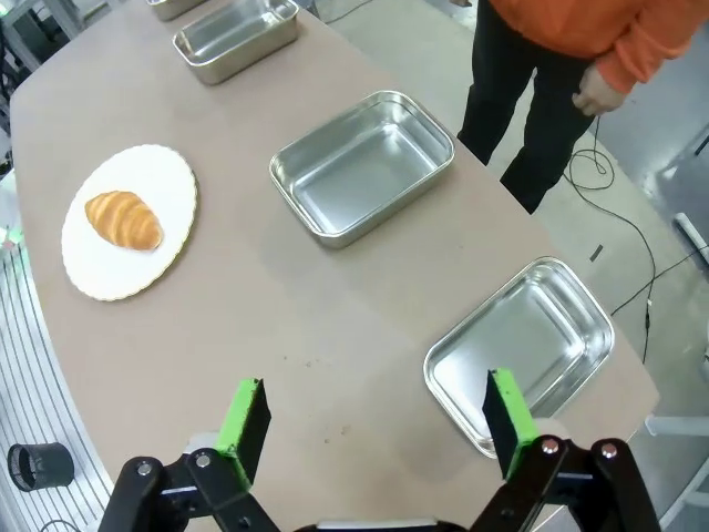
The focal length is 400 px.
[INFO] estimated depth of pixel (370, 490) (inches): 14.3
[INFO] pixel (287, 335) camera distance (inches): 16.4
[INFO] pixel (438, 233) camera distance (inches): 17.3
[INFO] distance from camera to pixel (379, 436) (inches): 14.9
